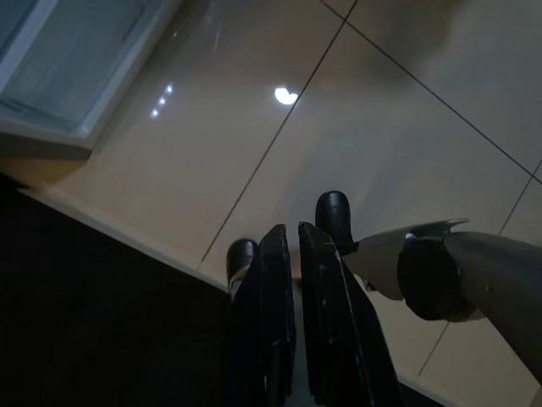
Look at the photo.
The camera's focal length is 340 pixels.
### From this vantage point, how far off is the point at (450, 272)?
31 centimeters

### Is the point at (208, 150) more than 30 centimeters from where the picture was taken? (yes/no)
yes

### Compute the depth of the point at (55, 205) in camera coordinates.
57 centimeters

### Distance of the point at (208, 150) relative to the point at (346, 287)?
58 centimeters

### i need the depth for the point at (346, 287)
8 centimeters

